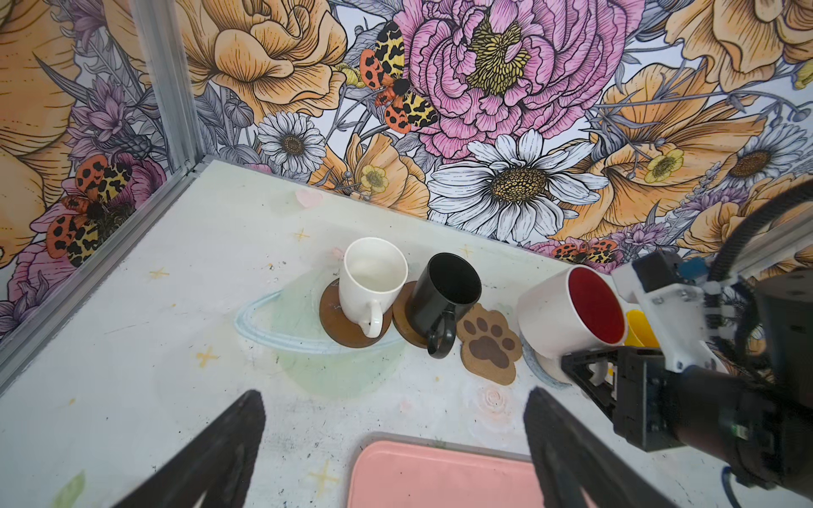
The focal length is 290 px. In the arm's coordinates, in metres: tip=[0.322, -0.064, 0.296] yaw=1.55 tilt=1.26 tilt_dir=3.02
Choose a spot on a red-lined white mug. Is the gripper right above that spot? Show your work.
Red-lined white mug: at (568, 316)
Where the gripper would land: (311, 504)
Error right in the picture ≈ 0.214 m
Error up in the picture ≈ 0.123 m
Picture right, in the arm's axes = (cos(yaw), sin(yaw)) = (cos(1.55), sin(1.55)) = (0.021, 1.000)
Picture up, in the arm's axes = (-sin(yaw), cos(yaw)) = (-1.000, 0.021)
Move = error right × picture right + error up × picture up = 0.214 × (0.021, 1.000) + 0.123 × (-1.000, 0.021) = (-0.119, 0.217) m
Goal = tip + move = (0.322, -0.064) + (-0.119, 0.217) = (0.203, 0.153) m
Length of the move = √((-0.119)² + 0.217²) = 0.247 m
Lined up (within 0.02 m)? 0.247 ≥ 0.02, so no
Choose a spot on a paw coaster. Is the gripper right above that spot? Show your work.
Paw coaster: at (488, 347)
Where the gripper would land: (311, 504)
Error right in the picture ≈ 0.241 m
Error up in the picture ≈ 0.181 m
Picture right, in the arm's axes = (cos(yaw), sin(yaw)) = (cos(1.55), sin(1.55)) = (0.021, 1.000)
Picture up, in the arm's axes = (-sin(yaw), cos(yaw)) = (-1.000, 0.021)
Move = error right × picture right + error up × picture up = 0.241 × (0.021, 1.000) + 0.181 × (-1.000, 0.021) = (-0.176, 0.245) m
Goal = tip + move = (0.322, -0.064) + (-0.176, 0.245) = (0.146, 0.181) m
Length of the move = √((-0.176)² + 0.245²) = 0.302 m
Lined up (within 0.02 m)? 0.302 ≥ 0.02, so no
